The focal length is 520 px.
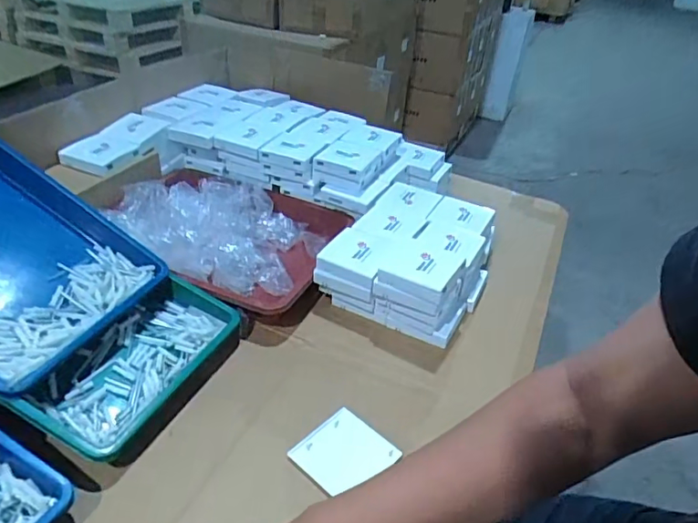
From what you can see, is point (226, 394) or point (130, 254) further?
point (130, 254)

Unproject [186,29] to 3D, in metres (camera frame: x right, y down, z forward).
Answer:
(-0.542, -0.775, 1.758)

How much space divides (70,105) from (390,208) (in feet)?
1.692

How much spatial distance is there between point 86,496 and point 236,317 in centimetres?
25.0

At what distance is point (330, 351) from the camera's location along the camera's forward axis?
2.192 ft

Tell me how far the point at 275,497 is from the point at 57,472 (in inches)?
7.97

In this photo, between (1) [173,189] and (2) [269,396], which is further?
(1) [173,189]

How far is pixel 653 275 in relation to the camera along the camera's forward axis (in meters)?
2.096

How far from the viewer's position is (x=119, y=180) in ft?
2.606

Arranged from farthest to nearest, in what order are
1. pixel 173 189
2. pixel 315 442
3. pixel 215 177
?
pixel 215 177, pixel 173 189, pixel 315 442

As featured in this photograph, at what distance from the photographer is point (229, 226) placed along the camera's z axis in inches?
30.70

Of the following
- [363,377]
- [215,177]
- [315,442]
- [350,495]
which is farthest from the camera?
[215,177]

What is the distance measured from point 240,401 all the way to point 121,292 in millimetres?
199

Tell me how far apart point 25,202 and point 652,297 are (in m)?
2.182

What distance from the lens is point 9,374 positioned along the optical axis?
0.517 m

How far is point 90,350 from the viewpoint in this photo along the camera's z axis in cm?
59.8

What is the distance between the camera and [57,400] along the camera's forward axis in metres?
0.548

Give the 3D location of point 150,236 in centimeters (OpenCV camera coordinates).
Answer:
(-26.9, -3.4, 71.3)

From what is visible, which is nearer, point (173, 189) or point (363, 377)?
point (363, 377)

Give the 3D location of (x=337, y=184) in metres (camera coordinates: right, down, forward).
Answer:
(-0.019, -0.123, 0.837)

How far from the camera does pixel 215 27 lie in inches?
67.32

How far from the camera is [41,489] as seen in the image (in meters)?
0.464

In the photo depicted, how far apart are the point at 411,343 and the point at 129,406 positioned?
13.74 inches
